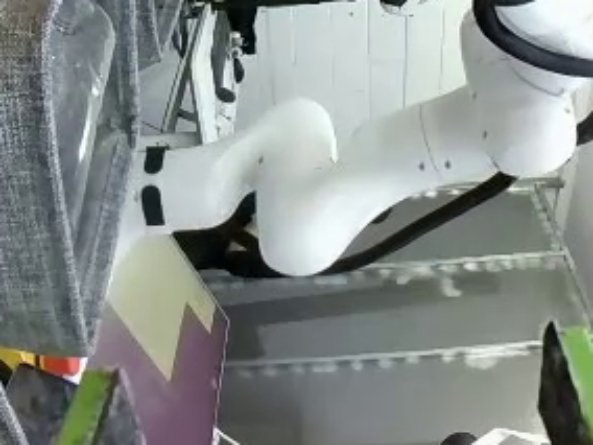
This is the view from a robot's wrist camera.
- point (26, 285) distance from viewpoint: 0.383 meters
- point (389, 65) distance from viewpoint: 3.418 meters
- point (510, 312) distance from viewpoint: 3.704 meters
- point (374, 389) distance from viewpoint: 3.530 meters
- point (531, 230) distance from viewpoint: 4.039 meters
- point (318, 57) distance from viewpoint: 3.394 meters
